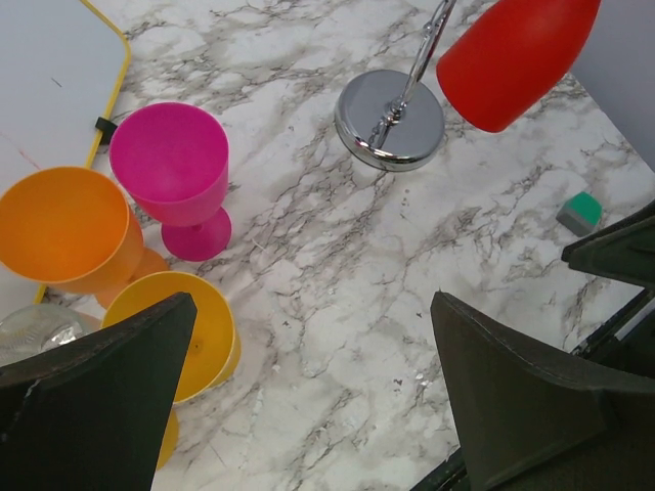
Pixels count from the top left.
Tell me how much farther the gripper must advance to line up with the yellow cup at [215, 347].
Answer: 10.3 cm
Does the pink goblet at [169, 150] lie left or right of the jaws?
Answer: left
How far away along the pointing direction is the pink goblet at [169, 150] from the gripper fingertips?
Answer: 19.8 cm
To get my fingers lined up with the yellow cup at [215, 347], which way and how far do I move sideways?
Answer: left 10.9 cm
